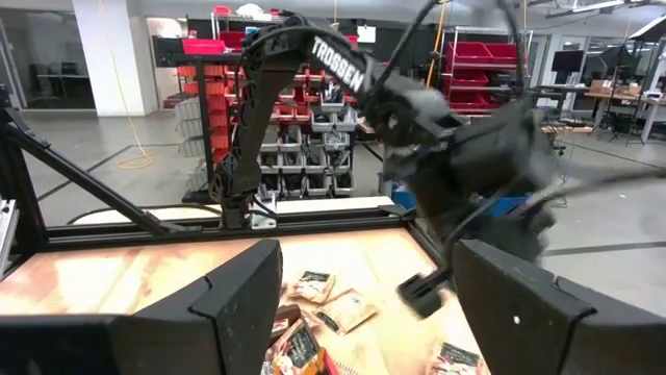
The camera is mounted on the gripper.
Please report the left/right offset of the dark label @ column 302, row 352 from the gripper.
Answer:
1.8 inches to the left.
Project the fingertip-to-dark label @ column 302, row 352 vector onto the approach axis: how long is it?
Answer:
7.0 inches.
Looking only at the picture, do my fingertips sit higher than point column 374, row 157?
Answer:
No.
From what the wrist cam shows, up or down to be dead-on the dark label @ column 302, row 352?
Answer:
Down.
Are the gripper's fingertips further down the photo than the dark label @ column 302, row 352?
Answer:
No.
